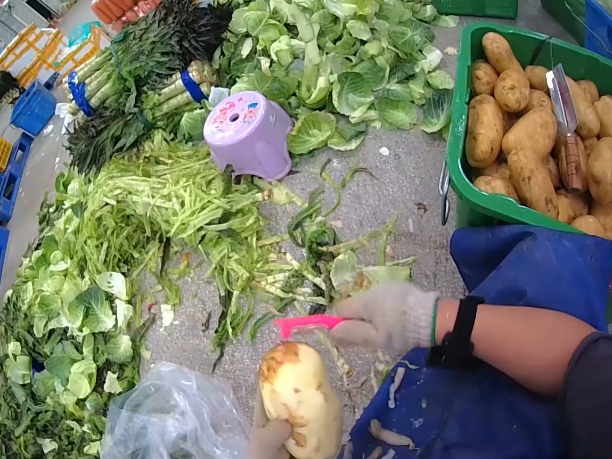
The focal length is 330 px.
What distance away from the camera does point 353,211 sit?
0.901 meters

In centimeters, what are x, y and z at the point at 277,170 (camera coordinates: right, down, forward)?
(-8.6, -18.5, 101.8)

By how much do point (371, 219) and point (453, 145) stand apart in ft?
1.387

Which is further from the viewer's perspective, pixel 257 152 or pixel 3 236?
pixel 3 236

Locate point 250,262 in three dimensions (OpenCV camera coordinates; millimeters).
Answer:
(-156, 93, 913)

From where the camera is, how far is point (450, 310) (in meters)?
0.321

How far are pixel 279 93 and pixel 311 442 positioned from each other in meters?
1.028

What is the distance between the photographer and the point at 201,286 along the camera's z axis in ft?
3.139

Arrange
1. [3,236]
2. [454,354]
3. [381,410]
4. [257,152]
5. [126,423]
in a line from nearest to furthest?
[454,354] → [381,410] → [126,423] → [257,152] → [3,236]

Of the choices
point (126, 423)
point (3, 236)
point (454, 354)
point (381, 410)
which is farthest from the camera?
point (3, 236)

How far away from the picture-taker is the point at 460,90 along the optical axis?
0.498 meters

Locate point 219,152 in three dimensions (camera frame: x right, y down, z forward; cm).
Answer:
(-25.8, -23.9, 96.5)

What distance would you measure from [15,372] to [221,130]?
1361 mm

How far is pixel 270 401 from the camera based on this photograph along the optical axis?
0.994 feet

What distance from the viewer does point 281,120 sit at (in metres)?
0.978

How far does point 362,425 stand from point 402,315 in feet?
0.760

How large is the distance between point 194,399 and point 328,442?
0.574 m

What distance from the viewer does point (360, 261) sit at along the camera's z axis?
2.722 ft

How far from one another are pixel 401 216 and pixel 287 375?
0.636 meters

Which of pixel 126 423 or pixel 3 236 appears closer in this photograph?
pixel 126 423

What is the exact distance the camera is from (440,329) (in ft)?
1.030

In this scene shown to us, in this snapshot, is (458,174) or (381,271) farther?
(381,271)

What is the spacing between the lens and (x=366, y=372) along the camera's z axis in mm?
712
